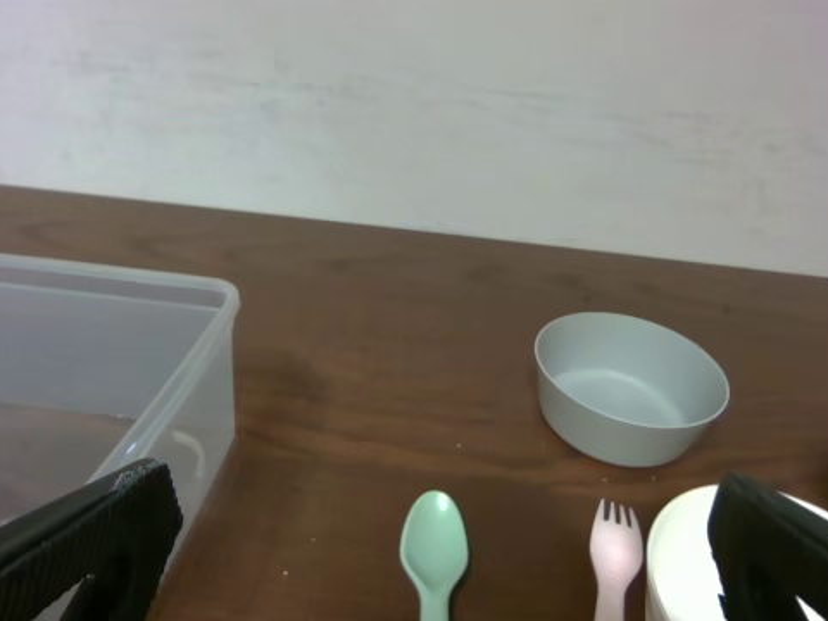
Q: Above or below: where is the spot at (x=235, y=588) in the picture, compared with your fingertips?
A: below
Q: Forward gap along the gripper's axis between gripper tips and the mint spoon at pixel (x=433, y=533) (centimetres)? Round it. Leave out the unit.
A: 13
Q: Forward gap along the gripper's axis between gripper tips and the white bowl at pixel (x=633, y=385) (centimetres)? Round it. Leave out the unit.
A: 27
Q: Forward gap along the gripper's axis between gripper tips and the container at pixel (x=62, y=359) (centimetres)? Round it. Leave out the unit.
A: 20
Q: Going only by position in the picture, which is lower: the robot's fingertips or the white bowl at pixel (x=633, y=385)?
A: the robot's fingertips
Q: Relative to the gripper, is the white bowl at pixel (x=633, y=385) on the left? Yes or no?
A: no
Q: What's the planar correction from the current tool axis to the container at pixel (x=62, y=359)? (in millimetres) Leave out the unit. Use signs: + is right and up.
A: (-214, -88)
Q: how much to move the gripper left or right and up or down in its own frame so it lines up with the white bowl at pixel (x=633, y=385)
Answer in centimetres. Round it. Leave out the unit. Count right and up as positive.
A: (14, -15)
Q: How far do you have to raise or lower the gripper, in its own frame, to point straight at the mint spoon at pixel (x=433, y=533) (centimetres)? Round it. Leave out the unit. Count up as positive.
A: -14
